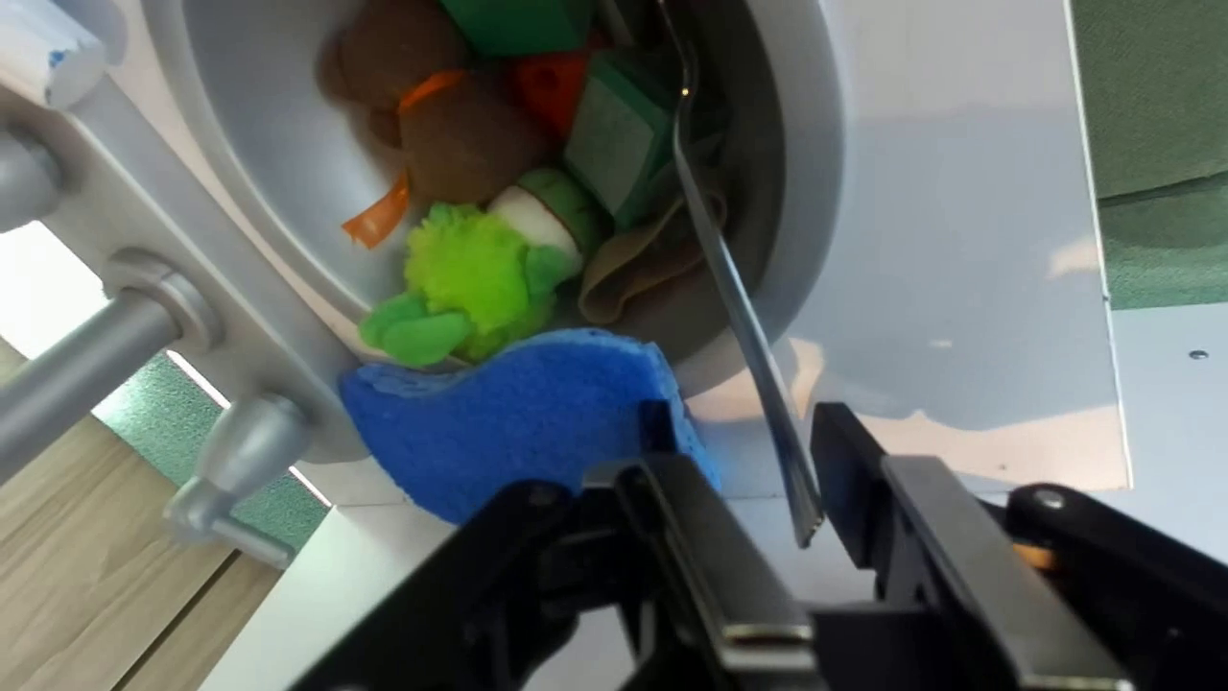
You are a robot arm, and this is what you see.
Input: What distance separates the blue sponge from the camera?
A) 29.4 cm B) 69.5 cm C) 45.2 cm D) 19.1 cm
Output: D)
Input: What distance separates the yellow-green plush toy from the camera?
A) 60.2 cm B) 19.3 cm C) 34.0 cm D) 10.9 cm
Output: B)
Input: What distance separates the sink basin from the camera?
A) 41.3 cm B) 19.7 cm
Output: B)
